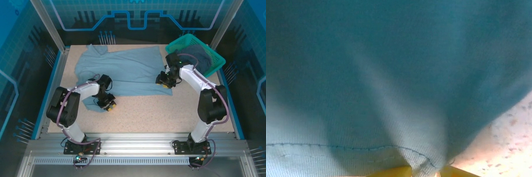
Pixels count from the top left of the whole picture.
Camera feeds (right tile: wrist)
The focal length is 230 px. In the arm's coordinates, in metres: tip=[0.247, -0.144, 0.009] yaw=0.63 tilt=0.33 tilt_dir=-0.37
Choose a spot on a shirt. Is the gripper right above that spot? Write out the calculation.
Shirt: pixel (408, 40)
Where the gripper would land: (422, 175)
Error right in the image ≈ -0.002 m
Error up in the image ≈ 0.061 m
Image right, in the arm's axes = (cos(yaw), sin(yaw)) = (cos(0.63), sin(0.63)) = (0.808, 0.589)
Image up, in the arm's axes = (-sin(yaw), cos(yaw)) = (-0.589, 0.808)
Move = error right × image right + error up × image up = -0.002 × (0.808, 0.589) + 0.061 × (-0.589, 0.808) = (-0.038, 0.048) m
Target = tip + move = (0.247, -0.144) + (-0.038, 0.048) = (0.209, -0.096) m
Distance to move = √((-0.038)² + 0.048²) = 0.061 m
Lined up (within 0.02 m)? 0.061 ≥ 0.02, so no
